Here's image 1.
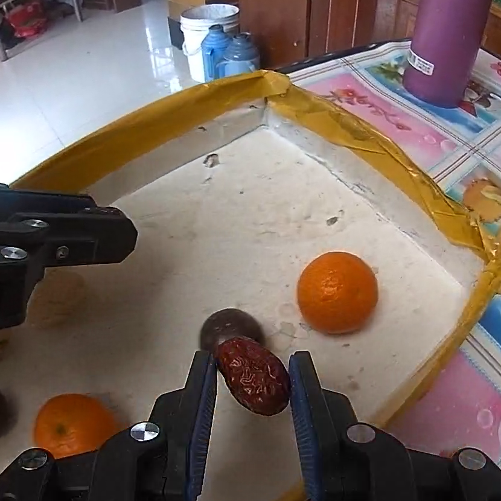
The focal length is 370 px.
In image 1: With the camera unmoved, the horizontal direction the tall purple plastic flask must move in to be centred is left.
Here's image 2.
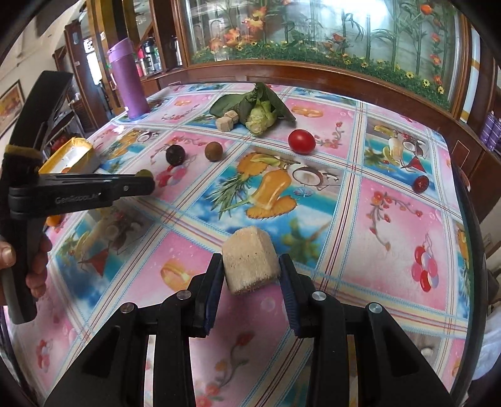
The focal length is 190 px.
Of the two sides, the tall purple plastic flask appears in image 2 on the left.
